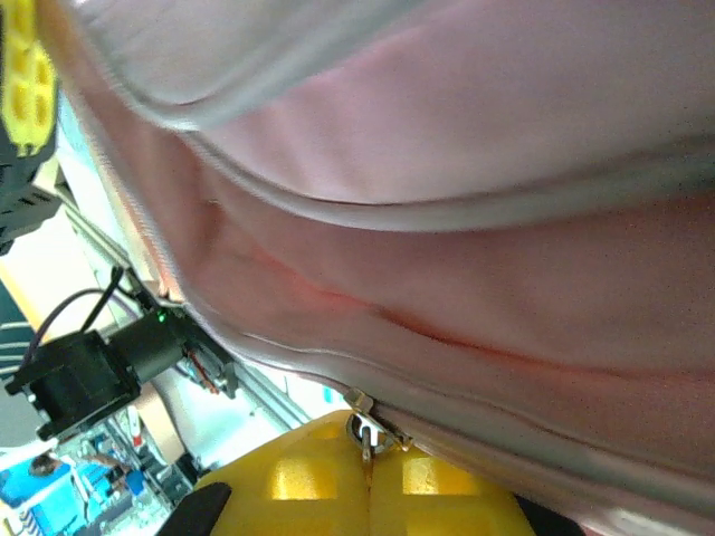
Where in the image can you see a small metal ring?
(364,431)

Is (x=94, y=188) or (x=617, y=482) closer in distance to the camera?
(x=617, y=482)

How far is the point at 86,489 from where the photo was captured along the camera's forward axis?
2737 mm

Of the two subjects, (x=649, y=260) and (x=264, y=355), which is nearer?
(x=649, y=260)

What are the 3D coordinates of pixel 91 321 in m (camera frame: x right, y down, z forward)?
(-0.258, 0.047, 0.424)

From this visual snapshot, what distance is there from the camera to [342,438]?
3.08 inches

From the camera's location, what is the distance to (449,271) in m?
0.110

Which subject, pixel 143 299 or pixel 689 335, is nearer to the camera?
pixel 689 335

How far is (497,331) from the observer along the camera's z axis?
0.328ft

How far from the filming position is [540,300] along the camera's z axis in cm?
9.8

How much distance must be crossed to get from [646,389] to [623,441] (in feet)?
0.043

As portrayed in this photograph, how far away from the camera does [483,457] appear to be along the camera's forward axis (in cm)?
7.0

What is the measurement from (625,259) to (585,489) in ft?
0.153

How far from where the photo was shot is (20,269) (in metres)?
0.634

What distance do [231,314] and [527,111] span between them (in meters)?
0.091

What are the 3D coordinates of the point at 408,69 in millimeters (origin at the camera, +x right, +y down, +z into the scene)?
(12, -48, 104)

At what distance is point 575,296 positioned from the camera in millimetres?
96

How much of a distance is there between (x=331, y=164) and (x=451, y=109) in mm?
35
